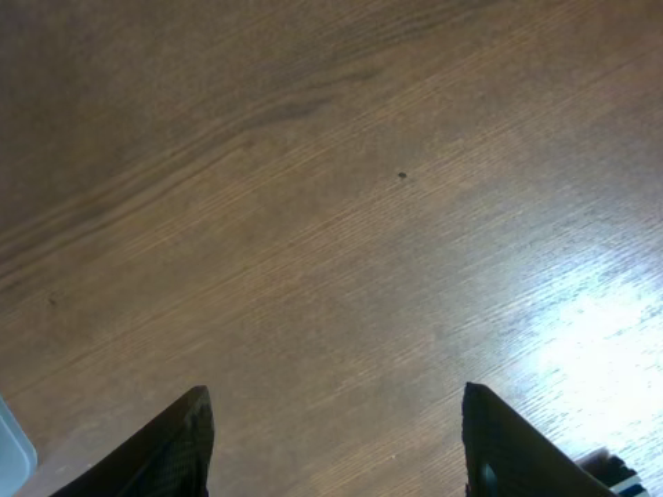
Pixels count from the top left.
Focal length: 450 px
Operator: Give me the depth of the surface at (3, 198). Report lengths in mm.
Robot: 308
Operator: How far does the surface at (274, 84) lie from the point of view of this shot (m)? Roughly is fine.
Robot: 0.30
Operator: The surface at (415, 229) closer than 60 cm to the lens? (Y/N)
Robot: Y.
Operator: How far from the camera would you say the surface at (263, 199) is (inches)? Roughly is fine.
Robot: 12
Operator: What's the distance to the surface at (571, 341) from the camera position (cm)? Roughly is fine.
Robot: 31
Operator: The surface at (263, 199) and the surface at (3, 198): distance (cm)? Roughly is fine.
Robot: 18
